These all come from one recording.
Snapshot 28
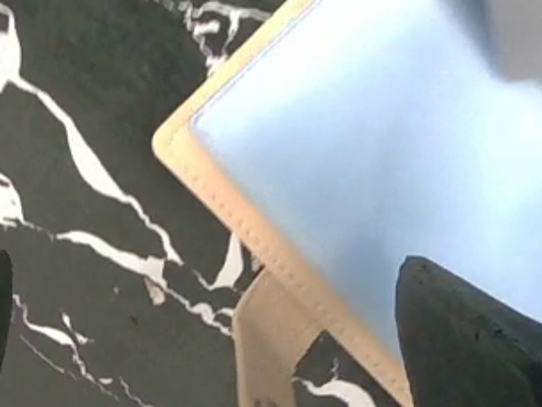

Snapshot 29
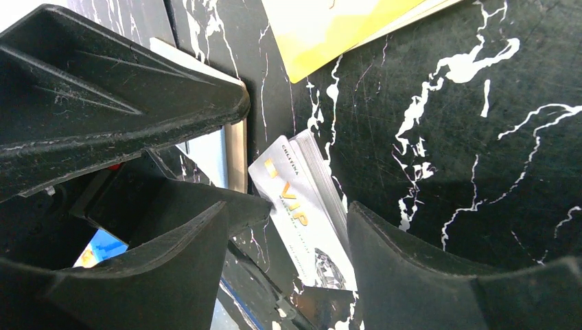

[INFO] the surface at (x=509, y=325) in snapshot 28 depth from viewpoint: 10.7cm
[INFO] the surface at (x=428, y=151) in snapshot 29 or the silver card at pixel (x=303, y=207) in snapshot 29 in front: the surface at (x=428, y=151) in snapshot 29
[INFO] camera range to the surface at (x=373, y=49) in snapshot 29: 11.6cm
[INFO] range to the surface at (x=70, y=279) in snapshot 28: 20.2cm
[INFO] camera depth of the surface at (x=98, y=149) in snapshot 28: 18.8cm
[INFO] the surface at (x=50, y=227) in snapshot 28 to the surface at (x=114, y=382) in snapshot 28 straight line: 4.7cm
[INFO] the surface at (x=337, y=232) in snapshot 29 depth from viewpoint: 15.3cm
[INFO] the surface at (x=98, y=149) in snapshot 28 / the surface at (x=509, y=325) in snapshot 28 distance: 11.4cm
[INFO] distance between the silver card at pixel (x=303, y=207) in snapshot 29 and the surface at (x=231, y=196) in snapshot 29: 5.2cm
